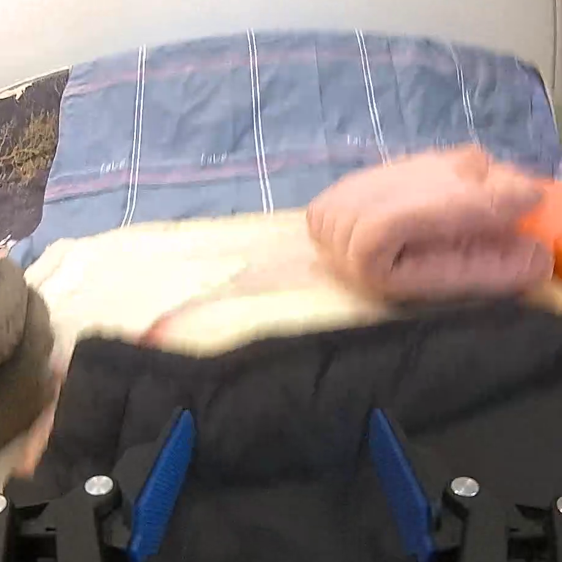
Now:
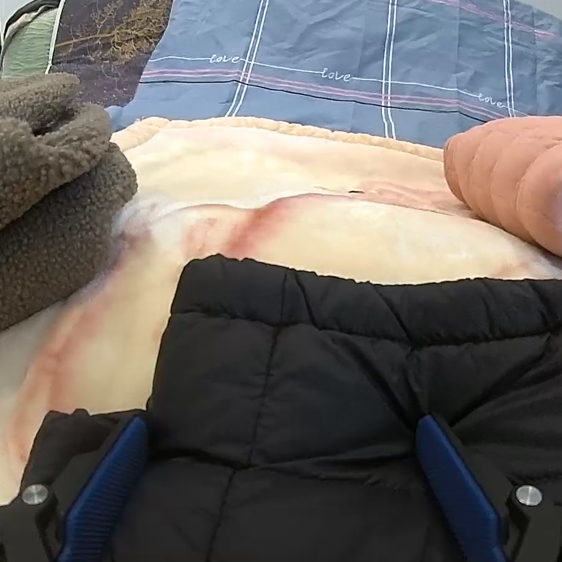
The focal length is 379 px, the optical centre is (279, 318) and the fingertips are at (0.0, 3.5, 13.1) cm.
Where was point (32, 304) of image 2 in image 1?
[4, 436]
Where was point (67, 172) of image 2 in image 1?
[5, 353]
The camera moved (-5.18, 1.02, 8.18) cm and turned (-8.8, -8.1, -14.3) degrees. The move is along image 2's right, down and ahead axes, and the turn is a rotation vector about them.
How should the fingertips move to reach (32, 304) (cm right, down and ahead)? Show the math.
In image 1: (4, 436)
Lens distortion: too large to triangulate
Depth ≈ 17.3 cm
Right of the camera ≈ -13.4 cm
Down from the camera ≈ -0.8 cm
From the fingertips = (right, down, depth) - fingertips = (-13.4, -0.8, 17.3) - (0.0, 3.5, 13.1) = (-13.4, -4.3, 4.2) cm
Between the fingers? no
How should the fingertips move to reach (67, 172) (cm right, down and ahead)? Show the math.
In image 1: (5, 353)
Lens distortion: too large to triangulate
Depth ≈ 15.0 cm
Right of the camera ≈ -10.1 cm
Down from the camera ≈ -7.0 cm
From the fingertips = (right, down, depth) - fingertips = (-10.1, -7.0, 15.0) - (0.0, 3.5, 13.1) = (-10.1, -10.5, 1.9) cm
Between the fingers? no
